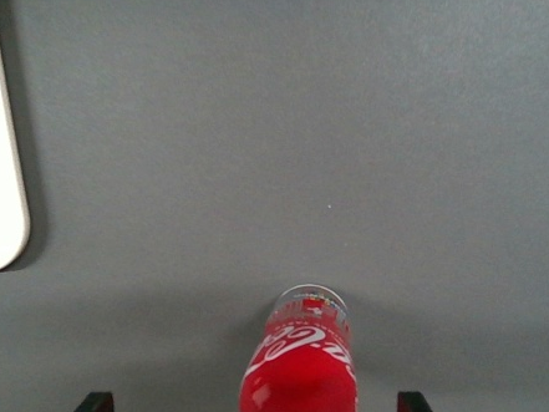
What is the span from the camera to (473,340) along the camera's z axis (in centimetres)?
29.6

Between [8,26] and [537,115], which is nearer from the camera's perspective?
[537,115]

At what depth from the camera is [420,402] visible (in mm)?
123

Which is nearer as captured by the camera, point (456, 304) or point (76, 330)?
point (456, 304)

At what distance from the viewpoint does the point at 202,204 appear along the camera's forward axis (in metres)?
0.303

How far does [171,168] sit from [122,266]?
0.072 m

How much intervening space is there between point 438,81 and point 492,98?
3.3 centimetres

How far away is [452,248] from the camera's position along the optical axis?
0.293m

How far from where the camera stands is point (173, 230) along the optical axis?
1.003 ft

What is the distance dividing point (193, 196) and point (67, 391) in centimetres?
16.1

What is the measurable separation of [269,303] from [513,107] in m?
0.189

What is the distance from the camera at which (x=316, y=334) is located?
7.97 inches

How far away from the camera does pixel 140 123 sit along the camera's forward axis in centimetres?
30.2

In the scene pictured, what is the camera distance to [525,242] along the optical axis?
289 mm

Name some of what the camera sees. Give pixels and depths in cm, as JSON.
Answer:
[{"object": "bottle", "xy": [300, 402], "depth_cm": 16.8}]

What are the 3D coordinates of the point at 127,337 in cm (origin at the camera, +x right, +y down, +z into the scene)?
(-9.7, 8.8, 31.4)

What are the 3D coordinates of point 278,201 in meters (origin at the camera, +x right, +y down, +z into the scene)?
(0.002, -0.003, 0.299)
